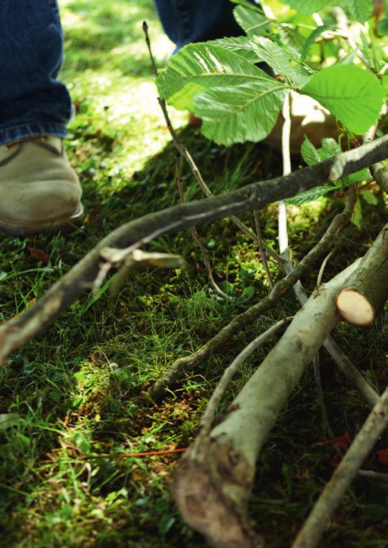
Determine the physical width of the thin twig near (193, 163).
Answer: 0.8cm
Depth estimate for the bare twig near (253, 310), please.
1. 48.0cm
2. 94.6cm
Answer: 2.
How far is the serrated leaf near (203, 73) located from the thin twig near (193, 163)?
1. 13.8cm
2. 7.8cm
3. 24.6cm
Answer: 1.
